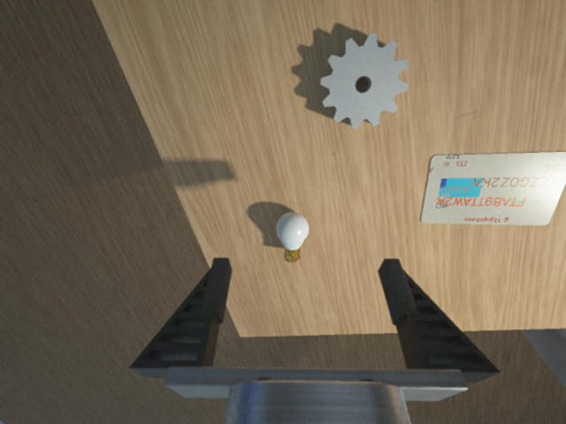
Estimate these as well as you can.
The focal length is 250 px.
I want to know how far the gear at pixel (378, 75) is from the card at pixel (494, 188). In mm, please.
119 millimeters
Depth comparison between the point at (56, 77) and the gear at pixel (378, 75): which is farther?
the point at (56, 77)
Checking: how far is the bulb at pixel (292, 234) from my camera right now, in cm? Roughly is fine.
20 centimeters
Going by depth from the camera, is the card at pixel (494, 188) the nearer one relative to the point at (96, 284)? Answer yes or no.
yes
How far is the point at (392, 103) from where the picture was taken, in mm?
159 millimeters
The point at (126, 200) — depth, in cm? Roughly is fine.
134 centimeters
